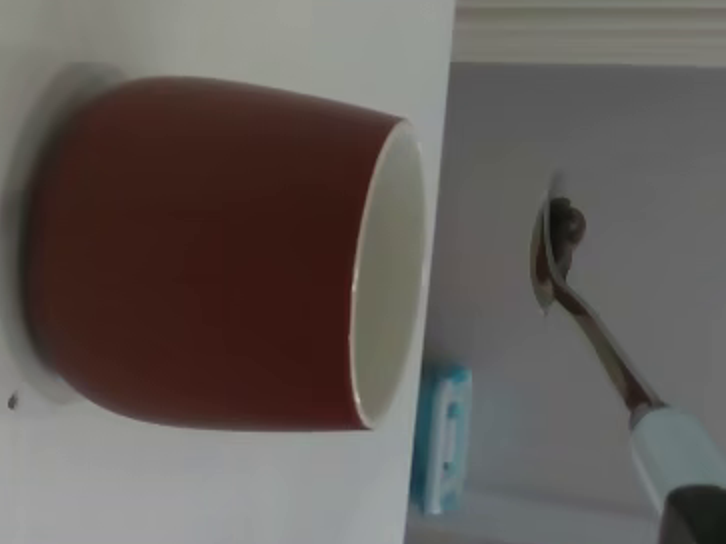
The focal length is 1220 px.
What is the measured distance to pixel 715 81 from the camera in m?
1.464

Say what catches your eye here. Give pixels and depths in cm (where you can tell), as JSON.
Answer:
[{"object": "red cup", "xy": [203, 257], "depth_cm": 28.8}, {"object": "spoon", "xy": [597, 331]}]

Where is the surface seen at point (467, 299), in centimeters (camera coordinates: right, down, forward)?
(13.4, 3.5, 158.4)

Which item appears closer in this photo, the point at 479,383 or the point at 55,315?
the point at 55,315

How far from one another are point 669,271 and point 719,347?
11.1 cm

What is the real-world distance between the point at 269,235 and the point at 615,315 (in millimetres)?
1298

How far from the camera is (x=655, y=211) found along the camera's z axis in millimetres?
1507

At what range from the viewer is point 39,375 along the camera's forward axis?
0.322 meters

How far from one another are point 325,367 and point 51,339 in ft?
0.234

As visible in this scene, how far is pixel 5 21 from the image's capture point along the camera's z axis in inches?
11.49

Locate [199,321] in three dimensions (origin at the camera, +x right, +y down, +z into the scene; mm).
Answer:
(-39, 12, 290)

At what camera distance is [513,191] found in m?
1.545

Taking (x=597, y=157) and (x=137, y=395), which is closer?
(x=137, y=395)

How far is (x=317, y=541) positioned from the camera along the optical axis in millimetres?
615

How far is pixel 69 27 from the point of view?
1.057 ft

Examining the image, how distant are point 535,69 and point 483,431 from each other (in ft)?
1.543

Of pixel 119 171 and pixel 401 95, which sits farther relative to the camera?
pixel 401 95

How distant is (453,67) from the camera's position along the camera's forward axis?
60.75 inches
